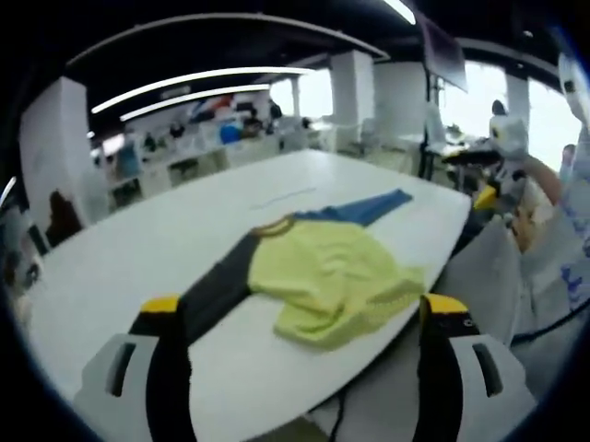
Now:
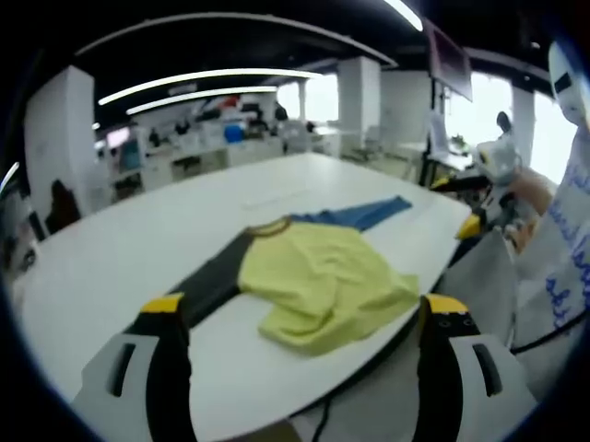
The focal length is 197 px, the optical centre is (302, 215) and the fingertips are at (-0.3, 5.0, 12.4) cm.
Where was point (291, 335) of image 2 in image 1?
[305, 332]
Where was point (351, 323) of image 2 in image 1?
[362, 317]
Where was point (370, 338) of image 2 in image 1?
[380, 329]
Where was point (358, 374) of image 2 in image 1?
[371, 365]
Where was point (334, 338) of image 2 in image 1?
[346, 332]
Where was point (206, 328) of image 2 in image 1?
[221, 329]
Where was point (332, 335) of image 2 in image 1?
[344, 329]
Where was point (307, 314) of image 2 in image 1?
[319, 310]
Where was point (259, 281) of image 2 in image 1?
[269, 281]
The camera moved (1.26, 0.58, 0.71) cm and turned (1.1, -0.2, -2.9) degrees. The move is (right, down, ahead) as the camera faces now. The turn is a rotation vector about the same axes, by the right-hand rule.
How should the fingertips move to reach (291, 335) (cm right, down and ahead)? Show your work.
In image 1: (305, 332)
Lens distortion: too large to triangulate
Depth ≈ 25.6 cm
Right of the camera ≈ -1.6 cm
Down from the camera ≈ 18.2 cm
Offset = (right, down, depth) - fingertips = (-1.6, 18.2, 25.6) - (-0.3, 5.0, 12.4) = (-1.3, 13.2, 13.2) cm
Between the fingers? no
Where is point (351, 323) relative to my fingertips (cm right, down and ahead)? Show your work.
In image 1: (362, 317)
Lens distortion: too large to triangulate
Depth ≈ 26.7 cm
Right of the camera ≈ 7.7 cm
Down from the camera ≈ 17.0 cm
Offset = (right, down, depth) - fingertips = (7.7, 17.0, 26.7) - (-0.3, 5.0, 12.4) = (8.0, 12.0, 14.3) cm
Between the fingers? no
